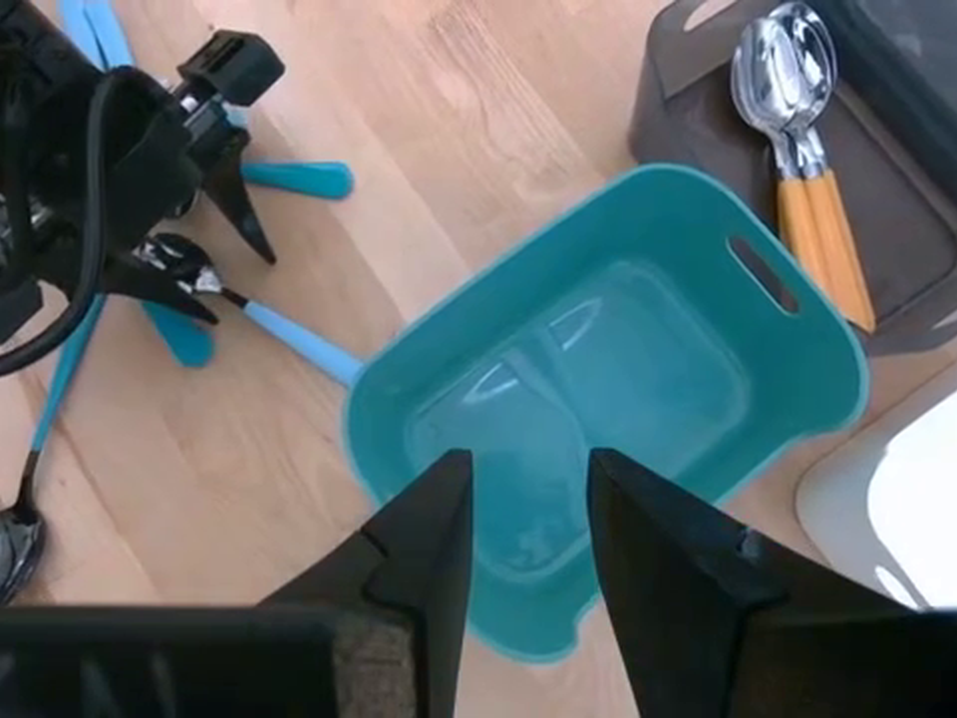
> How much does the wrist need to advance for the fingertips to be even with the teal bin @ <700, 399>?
22 centimetres
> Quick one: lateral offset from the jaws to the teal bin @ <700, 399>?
11 centimetres to the right
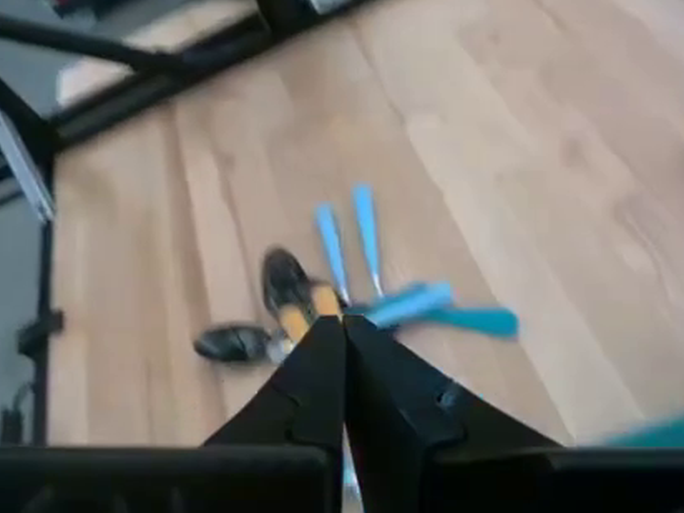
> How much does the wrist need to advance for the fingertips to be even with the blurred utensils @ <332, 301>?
30 centimetres
